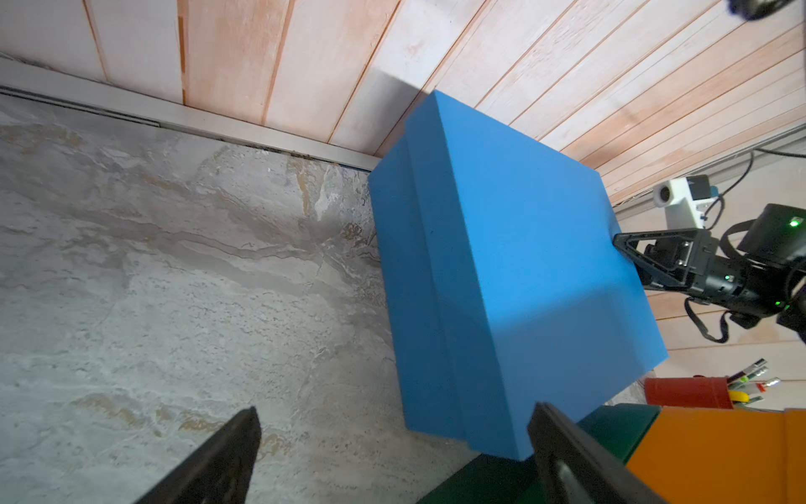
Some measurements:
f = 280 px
[INFO] the blue box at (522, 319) lateral side vs the fingertips: Right.
[INFO] the blue box ahead of fingertips along the gripper's pointing direction: 0.103 m.
